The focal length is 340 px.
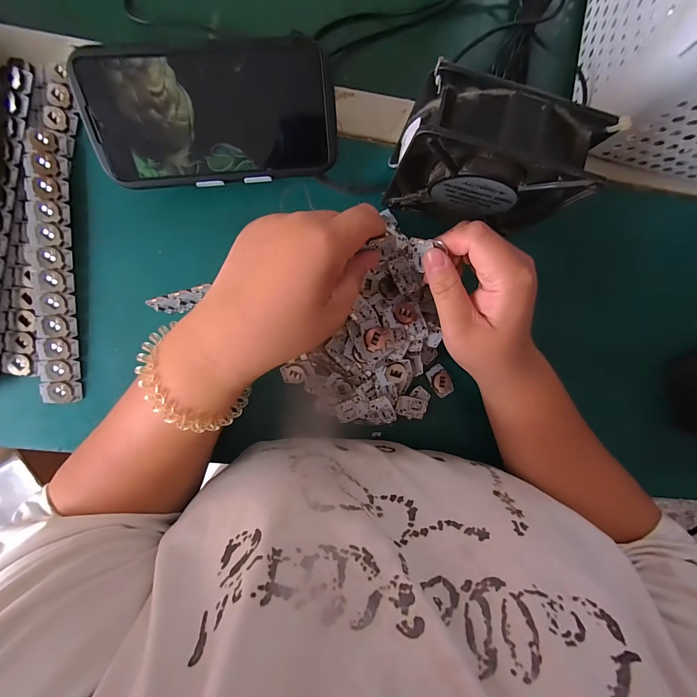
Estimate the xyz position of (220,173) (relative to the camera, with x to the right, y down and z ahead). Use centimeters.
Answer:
(-10.1, -13.7, 26.5)

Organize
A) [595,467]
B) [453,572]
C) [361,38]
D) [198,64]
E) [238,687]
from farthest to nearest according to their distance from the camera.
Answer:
[361,38]
[595,467]
[198,64]
[453,572]
[238,687]

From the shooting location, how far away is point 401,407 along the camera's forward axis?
11.90 inches

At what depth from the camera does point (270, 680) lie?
13.4cm

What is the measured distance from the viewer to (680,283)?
334 millimetres

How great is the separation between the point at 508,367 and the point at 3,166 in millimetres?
412

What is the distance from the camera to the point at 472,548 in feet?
0.65

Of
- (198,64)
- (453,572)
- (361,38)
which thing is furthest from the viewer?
(361,38)

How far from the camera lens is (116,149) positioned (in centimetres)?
24.9

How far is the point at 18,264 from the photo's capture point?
0.913 feet

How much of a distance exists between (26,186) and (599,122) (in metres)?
0.41

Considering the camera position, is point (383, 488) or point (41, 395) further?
point (41, 395)

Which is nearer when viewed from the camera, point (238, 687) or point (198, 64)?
point (238, 687)

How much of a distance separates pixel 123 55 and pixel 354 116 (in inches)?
6.78

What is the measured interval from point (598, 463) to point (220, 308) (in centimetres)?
30.2

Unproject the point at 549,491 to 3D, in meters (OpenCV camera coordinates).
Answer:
(0.153, 0.110, 0.258)

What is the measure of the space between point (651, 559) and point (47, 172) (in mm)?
532

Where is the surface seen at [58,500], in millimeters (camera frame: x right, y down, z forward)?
(-188, 99, 219)

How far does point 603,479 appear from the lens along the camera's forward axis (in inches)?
10.32

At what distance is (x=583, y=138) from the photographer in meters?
0.21

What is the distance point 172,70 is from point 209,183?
0.232ft

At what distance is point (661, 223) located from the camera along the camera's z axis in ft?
1.14

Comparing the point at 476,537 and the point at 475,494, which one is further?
the point at 475,494
